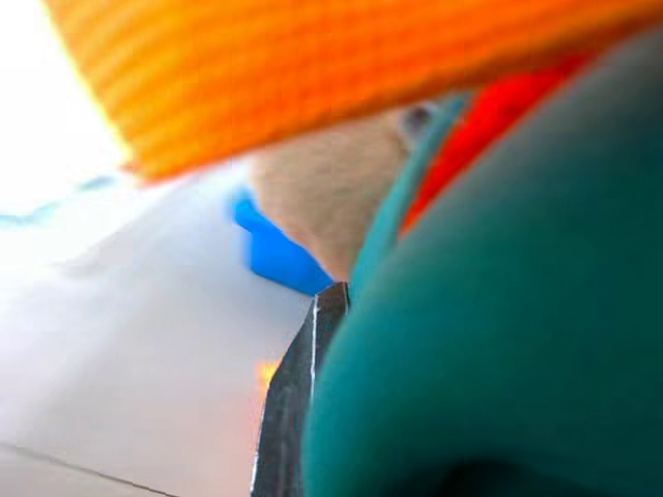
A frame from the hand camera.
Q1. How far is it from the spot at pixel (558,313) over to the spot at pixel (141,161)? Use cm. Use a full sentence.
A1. The spot at pixel (558,313) and the spot at pixel (141,161) are 6.3 cm apart.

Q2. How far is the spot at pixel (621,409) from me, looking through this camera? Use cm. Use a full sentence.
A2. The estimated depth of the spot at pixel (621,409) from the camera is 5.3 cm.

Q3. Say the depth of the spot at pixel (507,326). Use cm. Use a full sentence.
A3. The camera's distance to the spot at pixel (507,326) comes out to 5.7 cm.

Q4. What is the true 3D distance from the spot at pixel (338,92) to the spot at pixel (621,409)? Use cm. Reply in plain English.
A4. Straight-line distance, the spot at pixel (338,92) to the spot at pixel (621,409): 6.2 cm.

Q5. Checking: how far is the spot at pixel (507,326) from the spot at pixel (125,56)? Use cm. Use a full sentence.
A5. Going straight from the spot at pixel (507,326) to the spot at pixel (125,56) covers 6.6 cm.

